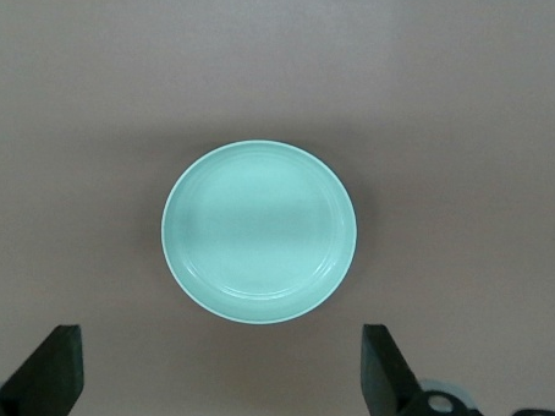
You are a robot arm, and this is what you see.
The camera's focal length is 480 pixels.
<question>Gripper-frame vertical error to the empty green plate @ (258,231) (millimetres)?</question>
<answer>down by 47 millimetres</answer>
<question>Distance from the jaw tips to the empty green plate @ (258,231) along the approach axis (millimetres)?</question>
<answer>334 millimetres</answer>
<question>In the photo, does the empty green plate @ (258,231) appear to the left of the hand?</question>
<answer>no</answer>
